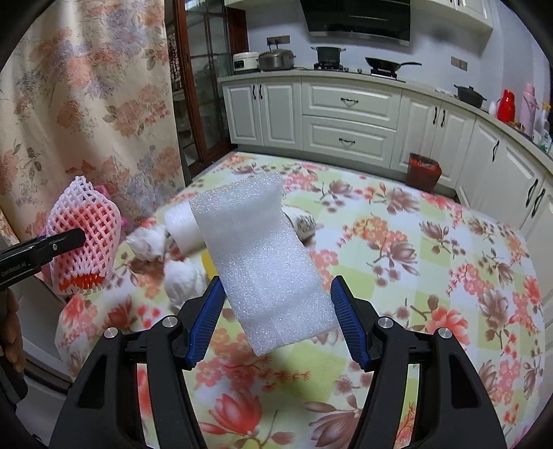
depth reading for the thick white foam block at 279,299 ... 10 cm
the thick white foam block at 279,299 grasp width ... 5 cm
